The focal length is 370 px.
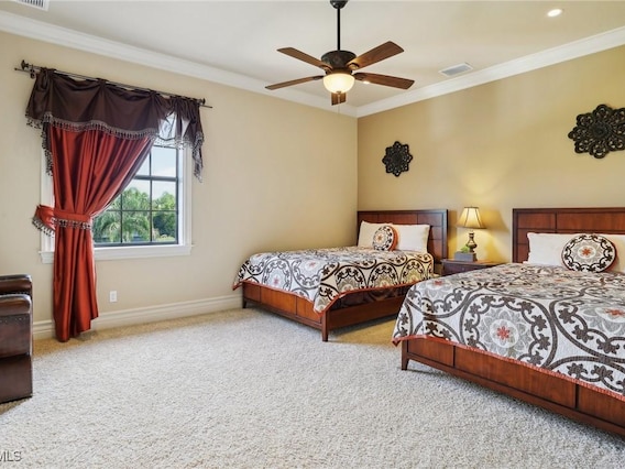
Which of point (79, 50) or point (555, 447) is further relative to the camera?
point (79, 50)

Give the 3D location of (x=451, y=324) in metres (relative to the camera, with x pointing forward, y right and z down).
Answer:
(2.51, 0.92, 0.60)

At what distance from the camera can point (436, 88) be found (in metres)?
4.90

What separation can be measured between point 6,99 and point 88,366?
95.4 inches

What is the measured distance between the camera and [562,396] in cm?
208

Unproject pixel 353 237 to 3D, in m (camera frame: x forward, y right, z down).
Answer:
(6.03, 0.66, 0.04)

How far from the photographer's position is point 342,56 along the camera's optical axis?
2860 millimetres

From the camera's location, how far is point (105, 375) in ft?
8.60

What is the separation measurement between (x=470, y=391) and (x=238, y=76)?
409 centimetres

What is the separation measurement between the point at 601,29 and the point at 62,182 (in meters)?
5.16

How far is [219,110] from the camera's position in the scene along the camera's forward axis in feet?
14.5

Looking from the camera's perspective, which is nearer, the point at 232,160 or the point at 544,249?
the point at 544,249

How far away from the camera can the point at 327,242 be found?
222 inches

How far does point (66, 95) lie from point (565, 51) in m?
4.89

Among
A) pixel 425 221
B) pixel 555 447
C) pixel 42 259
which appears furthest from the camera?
pixel 425 221

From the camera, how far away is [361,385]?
8.42ft

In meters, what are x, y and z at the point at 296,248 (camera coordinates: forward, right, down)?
(5.26, -0.23, 0.20)

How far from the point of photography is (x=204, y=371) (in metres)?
2.73

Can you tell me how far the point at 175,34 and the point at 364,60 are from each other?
6.32 feet

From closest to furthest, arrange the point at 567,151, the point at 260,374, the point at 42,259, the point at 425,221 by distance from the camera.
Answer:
the point at 260,374 → the point at 42,259 → the point at 567,151 → the point at 425,221

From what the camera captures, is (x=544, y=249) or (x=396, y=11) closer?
(x=396, y=11)

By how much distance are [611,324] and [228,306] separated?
3.70 meters

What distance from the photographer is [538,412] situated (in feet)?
7.39
